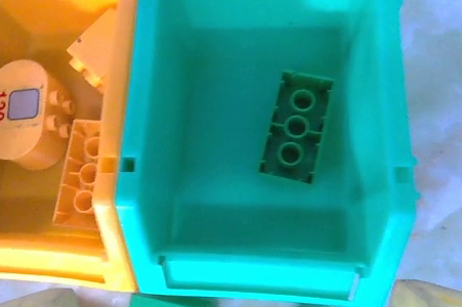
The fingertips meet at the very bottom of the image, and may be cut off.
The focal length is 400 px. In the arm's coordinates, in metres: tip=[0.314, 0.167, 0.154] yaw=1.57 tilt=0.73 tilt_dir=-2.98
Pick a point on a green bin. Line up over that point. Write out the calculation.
Green bin: at (254, 275)
Where the gripper would land: (264, 284)
Gap right in the picture ~ -0.004 m
Gap up in the picture ~ 0.004 m
Picture right, in the arm's axes = (cos(yaw), sin(yaw)) = (cos(1.57), sin(1.57)) = (0.001, 1.000)
Picture up, in the arm's axes = (-sin(yaw), cos(yaw)) = (-1.000, 0.001)
Move = gap right * picture right + gap up * picture up = -0.004 * (0.001, 1.000) + 0.004 * (-1.000, 0.001) = (-0.004, -0.004) m
New position = tip + move = (0.314, 0.167) + (-0.004, -0.004) = (0.310, 0.163) m
Length of the move = sqrt((-0.004)**2 + (-0.004)**2) = 0.006 m
Lined up already (within 0.02 m)? 0.006 < 0.02, so yes
